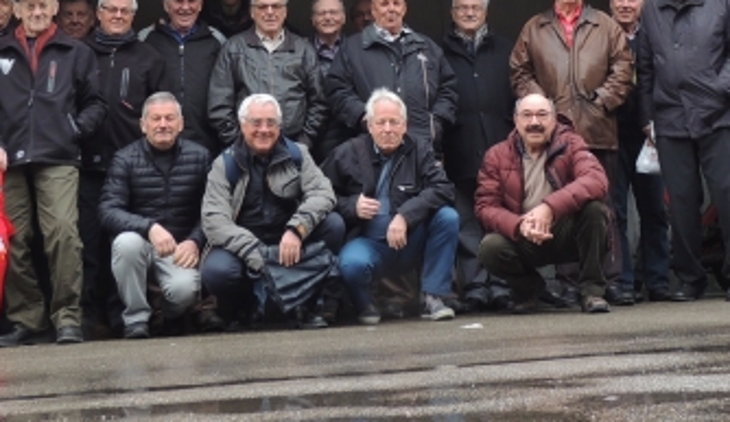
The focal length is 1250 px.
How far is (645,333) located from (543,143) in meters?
2.19

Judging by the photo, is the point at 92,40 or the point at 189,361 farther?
the point at 92,40

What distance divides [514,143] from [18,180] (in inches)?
115

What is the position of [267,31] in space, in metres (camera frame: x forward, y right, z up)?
(8.07, -0.63, 1.16)

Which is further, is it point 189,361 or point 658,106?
point 658,106

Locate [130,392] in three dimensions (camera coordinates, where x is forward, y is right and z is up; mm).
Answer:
(4152, -769, -592)

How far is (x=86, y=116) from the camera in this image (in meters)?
7.39

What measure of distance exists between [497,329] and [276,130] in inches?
73.5

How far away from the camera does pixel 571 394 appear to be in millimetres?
3526

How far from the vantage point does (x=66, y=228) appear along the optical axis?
7.05 metres

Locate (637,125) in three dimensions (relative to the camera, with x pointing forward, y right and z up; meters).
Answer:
(8.58, 1.88, 0.59)

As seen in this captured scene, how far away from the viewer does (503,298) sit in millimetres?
7890

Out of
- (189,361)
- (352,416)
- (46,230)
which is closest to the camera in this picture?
(352,416)

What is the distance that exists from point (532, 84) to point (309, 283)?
7.28ft

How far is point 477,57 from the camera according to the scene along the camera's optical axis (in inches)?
341

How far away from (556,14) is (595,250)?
196 cm

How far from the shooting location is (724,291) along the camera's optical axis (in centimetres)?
862

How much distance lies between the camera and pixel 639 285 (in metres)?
8.75

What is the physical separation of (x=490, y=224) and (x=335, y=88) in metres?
1.53

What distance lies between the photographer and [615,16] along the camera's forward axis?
8.83 metres

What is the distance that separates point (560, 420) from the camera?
120 inches

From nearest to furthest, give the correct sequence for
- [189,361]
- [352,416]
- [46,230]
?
1. [352,416]
2. [189,361]
3. [46,230]
